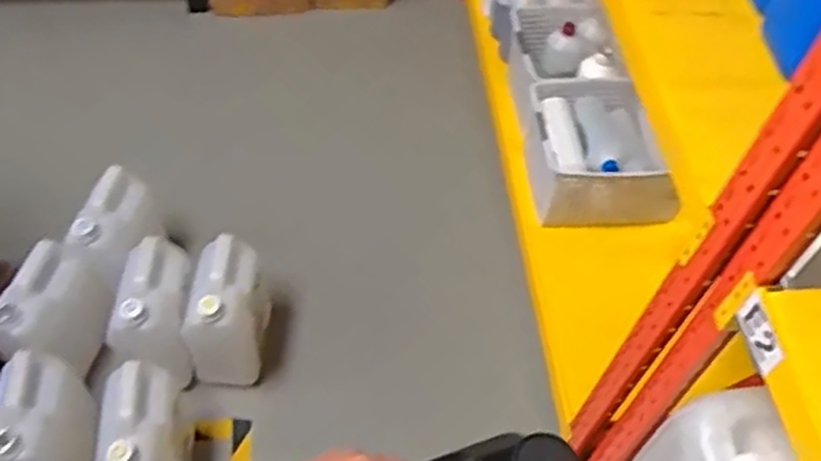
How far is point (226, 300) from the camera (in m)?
1.45
